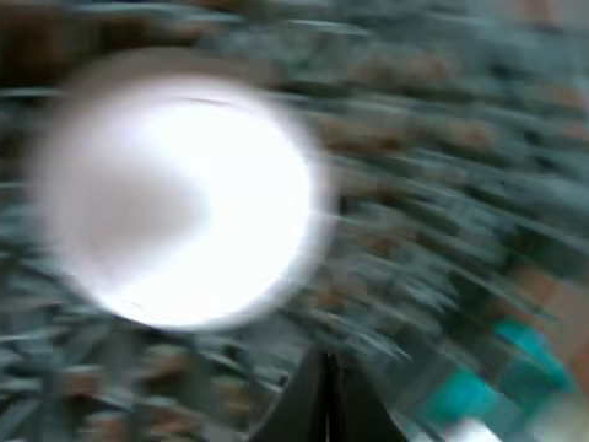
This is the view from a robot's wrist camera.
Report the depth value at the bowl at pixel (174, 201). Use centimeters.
14.9 centimeters
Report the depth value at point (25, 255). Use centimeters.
20.6 centimeters
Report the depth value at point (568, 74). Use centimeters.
21.3 centimeters
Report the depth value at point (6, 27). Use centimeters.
18.0 centimeters
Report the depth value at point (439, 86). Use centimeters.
26.3 centimeters
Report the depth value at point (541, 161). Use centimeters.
28.8 centimeters
